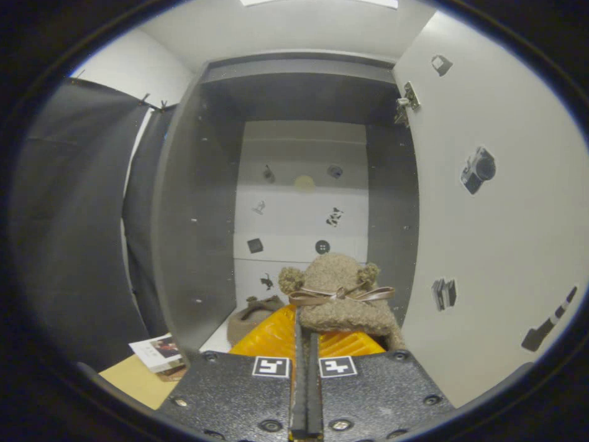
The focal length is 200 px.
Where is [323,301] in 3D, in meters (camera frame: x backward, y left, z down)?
(-0.117, -0.018, 0.059)

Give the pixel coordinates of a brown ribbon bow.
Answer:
(340,295)

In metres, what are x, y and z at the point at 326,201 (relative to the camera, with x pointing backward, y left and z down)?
(-0.492, -0.079, -0.055)

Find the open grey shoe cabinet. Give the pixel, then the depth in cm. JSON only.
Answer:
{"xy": [196, 202], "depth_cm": 32.1}

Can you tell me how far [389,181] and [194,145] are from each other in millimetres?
364

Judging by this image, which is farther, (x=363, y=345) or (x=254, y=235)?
(x=254, y=235)

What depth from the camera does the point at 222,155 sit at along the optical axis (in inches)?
15.78

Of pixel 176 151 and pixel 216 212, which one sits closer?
pixel 176 151

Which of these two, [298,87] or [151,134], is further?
[151,134]

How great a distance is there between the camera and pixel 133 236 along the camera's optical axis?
718mm

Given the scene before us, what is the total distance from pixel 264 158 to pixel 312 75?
11.21 inches

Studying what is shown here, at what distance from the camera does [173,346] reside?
0.44m

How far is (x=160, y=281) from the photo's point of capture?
0.22 meters

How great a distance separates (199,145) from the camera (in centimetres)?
30.3

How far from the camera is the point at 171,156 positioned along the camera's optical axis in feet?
0.76

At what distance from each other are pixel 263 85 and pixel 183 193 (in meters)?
0.29

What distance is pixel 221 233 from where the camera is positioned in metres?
0.43

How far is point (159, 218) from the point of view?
225mm

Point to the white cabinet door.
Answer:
[494,233]

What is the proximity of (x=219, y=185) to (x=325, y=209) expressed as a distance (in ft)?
0.85
